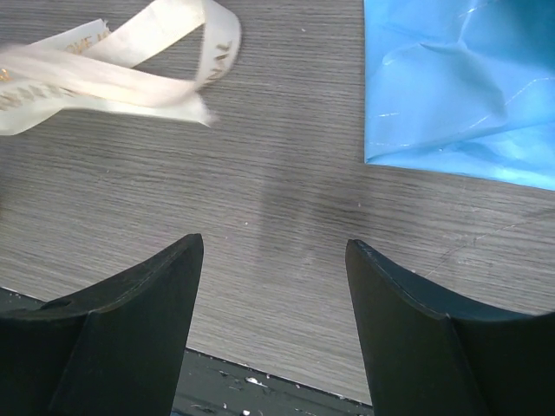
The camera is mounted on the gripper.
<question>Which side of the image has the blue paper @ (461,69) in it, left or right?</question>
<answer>Right.</answer>
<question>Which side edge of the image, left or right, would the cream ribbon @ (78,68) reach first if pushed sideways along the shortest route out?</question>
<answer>Left.</answer>
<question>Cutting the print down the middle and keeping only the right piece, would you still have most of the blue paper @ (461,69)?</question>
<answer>Yes.</answer>
